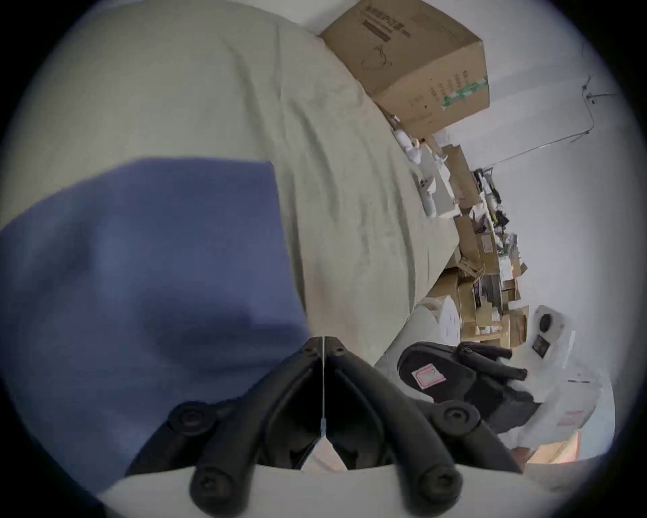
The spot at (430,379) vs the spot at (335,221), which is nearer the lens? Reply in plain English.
The spot at (430,379) is in front.
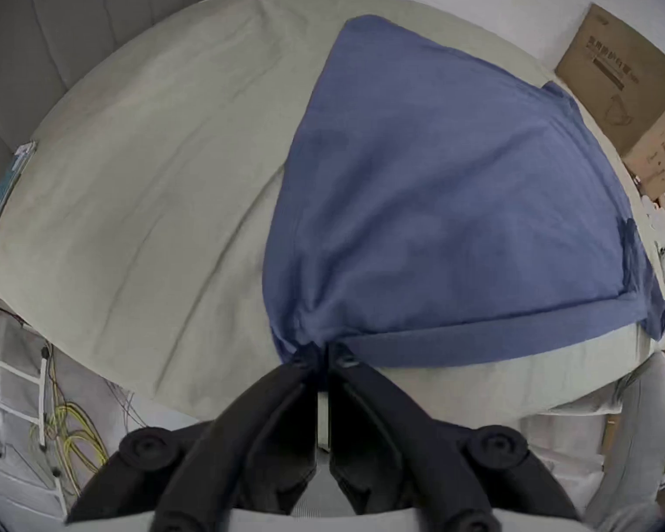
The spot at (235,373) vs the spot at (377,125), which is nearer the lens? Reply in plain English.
The spot at (235,373) is in front.
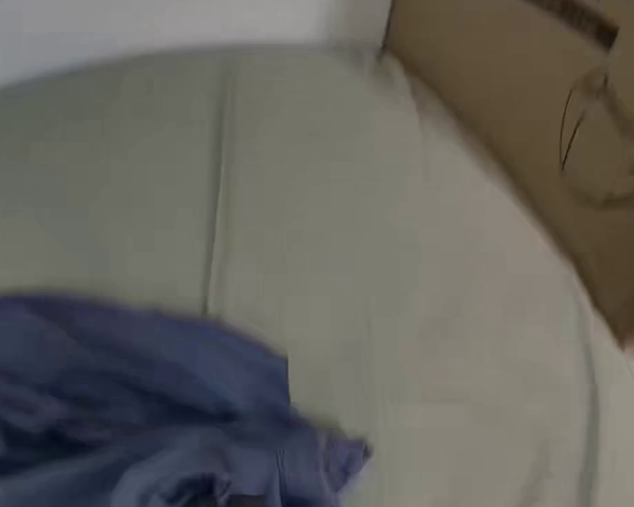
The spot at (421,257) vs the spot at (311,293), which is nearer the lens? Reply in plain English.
The spot at (311,293) is in front.
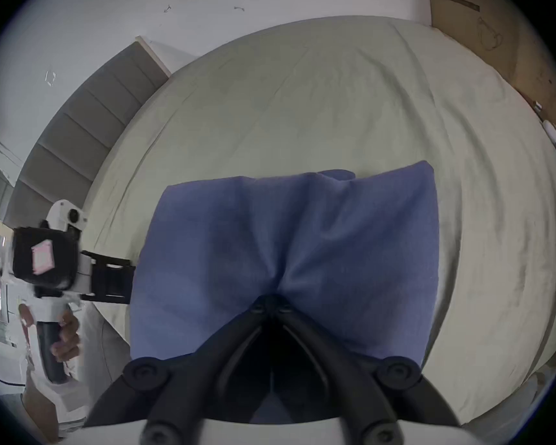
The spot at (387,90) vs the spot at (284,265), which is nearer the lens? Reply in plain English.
The spot at (284,265) is in front.
